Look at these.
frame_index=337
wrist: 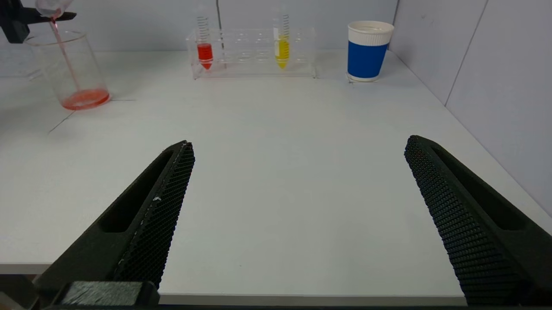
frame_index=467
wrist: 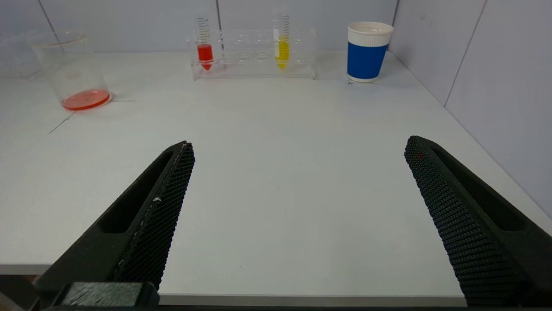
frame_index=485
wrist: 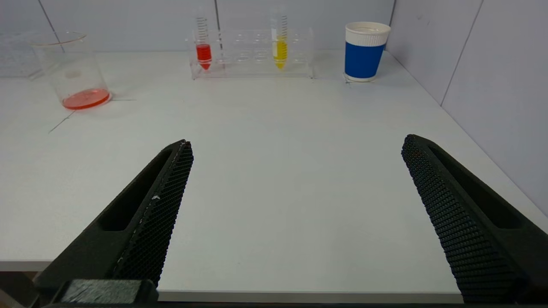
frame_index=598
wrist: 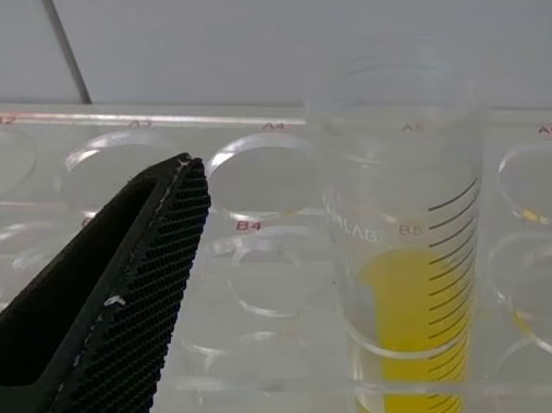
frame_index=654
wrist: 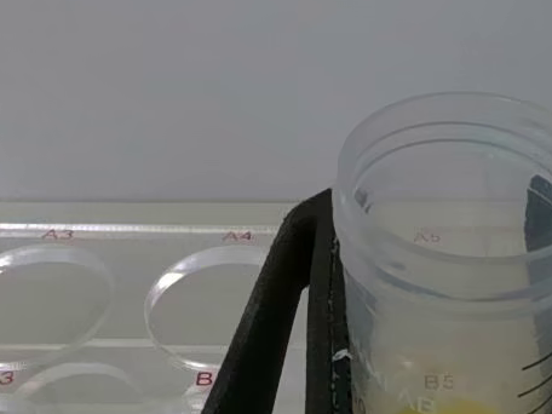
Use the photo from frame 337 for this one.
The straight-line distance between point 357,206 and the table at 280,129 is 165 millimeters.
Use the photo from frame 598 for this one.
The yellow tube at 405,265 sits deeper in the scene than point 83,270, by 22 millimeters.
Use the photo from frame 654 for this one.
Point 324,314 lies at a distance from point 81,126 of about 189 millimeters.
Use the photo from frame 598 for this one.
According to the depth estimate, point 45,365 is 94 millimeters from the camera.
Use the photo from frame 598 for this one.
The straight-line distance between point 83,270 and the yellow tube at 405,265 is 53 millimeters.
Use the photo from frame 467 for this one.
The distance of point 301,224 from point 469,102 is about 305 millimeters.
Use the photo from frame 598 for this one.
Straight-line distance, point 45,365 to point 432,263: 64 millimeters.
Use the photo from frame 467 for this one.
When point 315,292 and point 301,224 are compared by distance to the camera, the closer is point 315,292.
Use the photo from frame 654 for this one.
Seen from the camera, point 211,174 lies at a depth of 280 millimeters.
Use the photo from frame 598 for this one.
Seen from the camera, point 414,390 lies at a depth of 138 millimeters.
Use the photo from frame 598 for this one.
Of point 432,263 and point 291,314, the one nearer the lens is point 432,263.
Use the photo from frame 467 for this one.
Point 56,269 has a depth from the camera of 66 millimeters.
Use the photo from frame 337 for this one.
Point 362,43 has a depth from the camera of 472 millimeters.
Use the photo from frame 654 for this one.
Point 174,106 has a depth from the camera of 264 millimeters.
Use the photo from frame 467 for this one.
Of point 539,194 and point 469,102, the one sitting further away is point 469,102.
